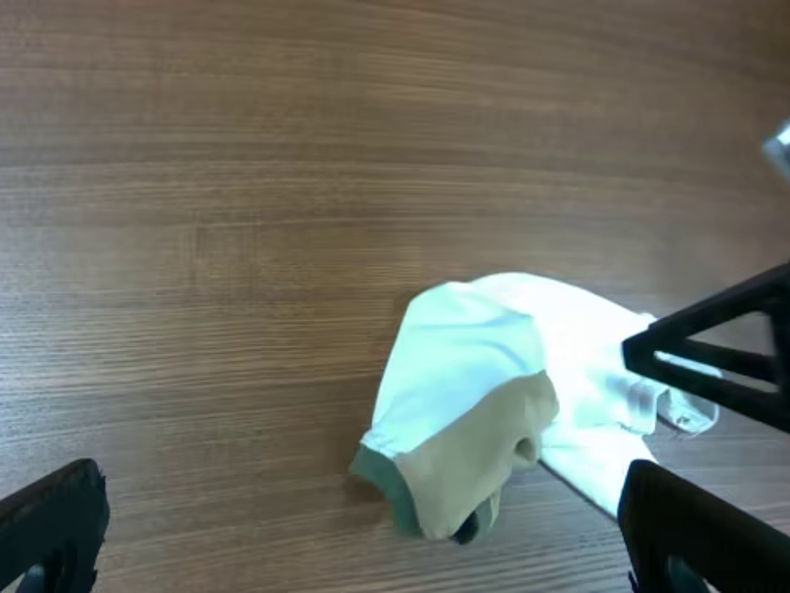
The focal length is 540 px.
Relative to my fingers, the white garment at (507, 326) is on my right.
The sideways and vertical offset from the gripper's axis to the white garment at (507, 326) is 89mm to the right and 94mm down.
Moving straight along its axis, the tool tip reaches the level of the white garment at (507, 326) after 227mm.
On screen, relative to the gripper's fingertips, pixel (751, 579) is lower.
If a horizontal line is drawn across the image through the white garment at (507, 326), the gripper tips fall below it.
